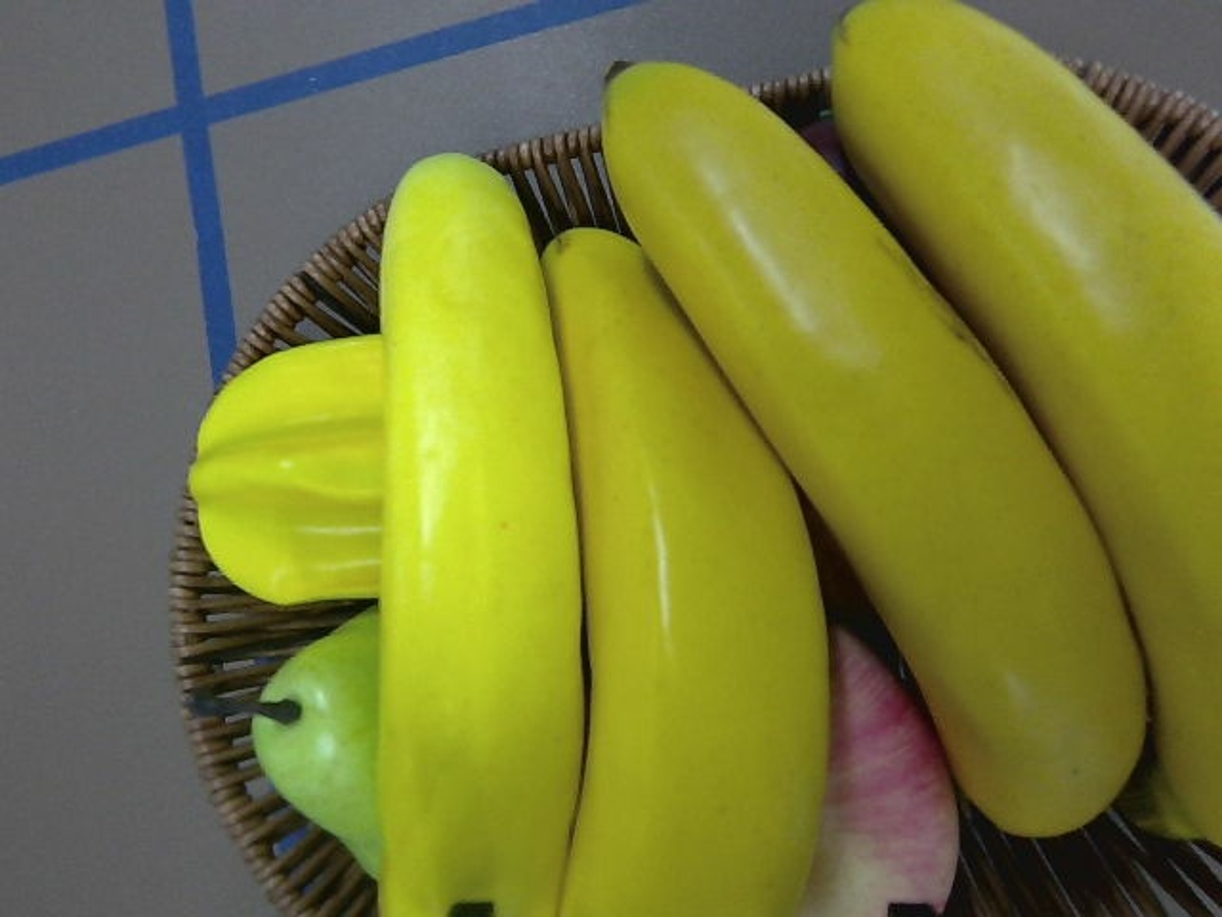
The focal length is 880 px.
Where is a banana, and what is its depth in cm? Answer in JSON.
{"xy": [892, 419], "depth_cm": 14.4}
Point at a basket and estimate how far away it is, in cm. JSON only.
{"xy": [231, 639], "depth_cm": 23.9}
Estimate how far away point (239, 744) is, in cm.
23.1
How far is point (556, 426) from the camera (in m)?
0.16
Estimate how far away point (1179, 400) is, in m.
0.13
